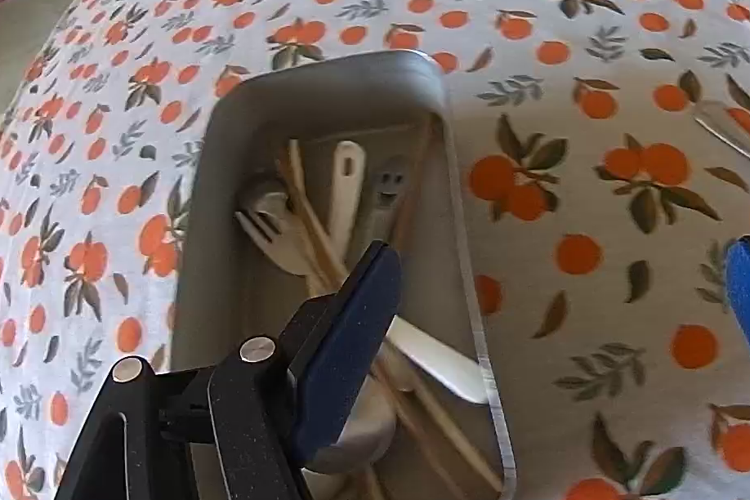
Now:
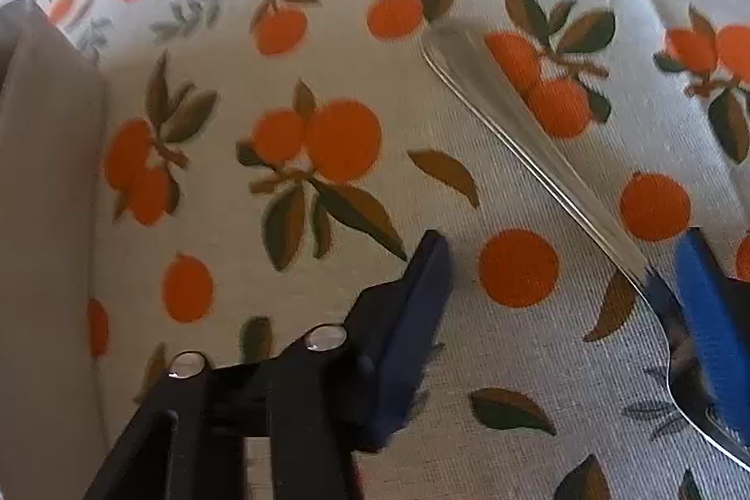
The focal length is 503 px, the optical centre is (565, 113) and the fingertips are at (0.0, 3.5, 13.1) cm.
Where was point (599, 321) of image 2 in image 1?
out of view
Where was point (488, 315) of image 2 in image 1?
out of view
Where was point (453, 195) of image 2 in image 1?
[735, 188]
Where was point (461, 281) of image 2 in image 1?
out of view
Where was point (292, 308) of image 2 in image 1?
[660, 253]
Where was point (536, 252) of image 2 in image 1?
out of view
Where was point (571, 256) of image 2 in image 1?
out of view
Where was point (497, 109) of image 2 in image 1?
[744, 145]
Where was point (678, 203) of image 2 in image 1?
out of view
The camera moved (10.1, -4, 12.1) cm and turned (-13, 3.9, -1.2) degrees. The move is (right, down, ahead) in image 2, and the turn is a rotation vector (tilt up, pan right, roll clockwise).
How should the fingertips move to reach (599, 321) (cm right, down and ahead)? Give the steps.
In image 1: out of view, so can't triangulate
Depth by eye ~ 12.1 cm
Right of the camera ~ 0.9 cm
Down from the camera ~ 5.3 cm
From the fingertips = (right, down, depth) - fingertips = (0.9, 5.3, 12.1) - (0.0, 3.5, 13.1) = (0.9, 1.8, -1.0) cm
If I closed now, would that point be between the fingertips? maybe
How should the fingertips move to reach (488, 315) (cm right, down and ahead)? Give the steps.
In image 1: out of view, so can't triangulate
Depth by eye ~ 12.0 cm
Right of the camera ~ -1.9 cm
Down from the camera ~ 5.1 cm
From the fingertips = (right, down, depth) - fingertips = (-1.9, 5.1, 12.0) - (0.0, 3.5, 13.1) = (-1.9, 1.6, -1.1) cm
If I closed now, would that point be between the fingertips? maybe
